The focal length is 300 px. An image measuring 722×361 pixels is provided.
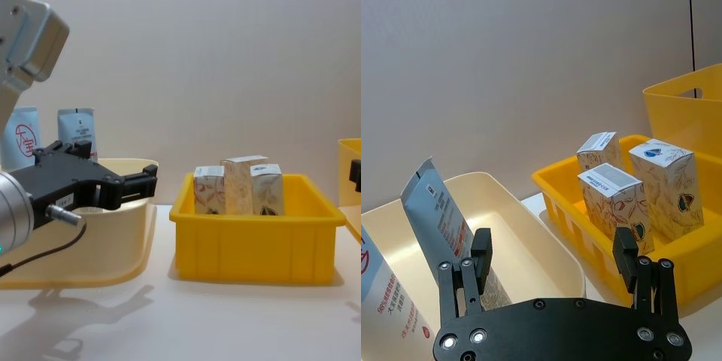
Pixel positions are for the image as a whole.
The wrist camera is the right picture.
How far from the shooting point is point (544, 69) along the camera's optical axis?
0.463 m

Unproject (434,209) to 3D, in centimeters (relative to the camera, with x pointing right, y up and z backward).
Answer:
(-6.8, -1.9, -18.8)

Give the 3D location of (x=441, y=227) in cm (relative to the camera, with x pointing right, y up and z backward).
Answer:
(-6.3, -3.0, -18.6)

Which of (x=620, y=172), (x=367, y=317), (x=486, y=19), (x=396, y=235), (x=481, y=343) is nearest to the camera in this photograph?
(x=481, y=343)

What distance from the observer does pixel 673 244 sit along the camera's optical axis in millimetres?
222

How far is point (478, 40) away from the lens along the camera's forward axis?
41.5 centimetres

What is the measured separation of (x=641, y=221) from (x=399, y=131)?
34.4cm

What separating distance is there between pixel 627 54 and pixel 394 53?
1.196 ft

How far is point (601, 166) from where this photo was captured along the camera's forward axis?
0.299m

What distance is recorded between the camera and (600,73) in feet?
1.639

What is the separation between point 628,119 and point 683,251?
1.240 feet

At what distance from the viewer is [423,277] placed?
38.7 centimetres

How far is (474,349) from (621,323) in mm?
56

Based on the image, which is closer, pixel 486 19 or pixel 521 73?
pixel 486 19

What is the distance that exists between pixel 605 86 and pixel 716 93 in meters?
0.219

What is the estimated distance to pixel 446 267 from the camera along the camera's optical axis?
151 mm

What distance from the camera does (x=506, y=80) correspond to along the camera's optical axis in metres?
0.448

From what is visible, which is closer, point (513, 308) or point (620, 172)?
point (513, 308)

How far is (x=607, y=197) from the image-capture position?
0.820ft

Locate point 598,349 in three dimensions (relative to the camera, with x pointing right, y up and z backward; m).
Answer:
(0.020, -0.060, -0.104)

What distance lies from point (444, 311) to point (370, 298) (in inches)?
3.90

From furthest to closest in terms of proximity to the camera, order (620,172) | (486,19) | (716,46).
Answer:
(716,46) > (486,19) > (620,172)

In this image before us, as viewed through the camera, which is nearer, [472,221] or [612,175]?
[612,175]
